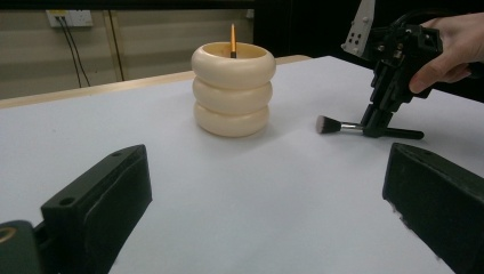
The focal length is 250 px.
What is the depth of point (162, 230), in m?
0.197
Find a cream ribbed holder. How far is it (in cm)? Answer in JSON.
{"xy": [232, 87], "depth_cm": 27.3}
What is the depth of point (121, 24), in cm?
130.8
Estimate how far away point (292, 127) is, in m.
0.350
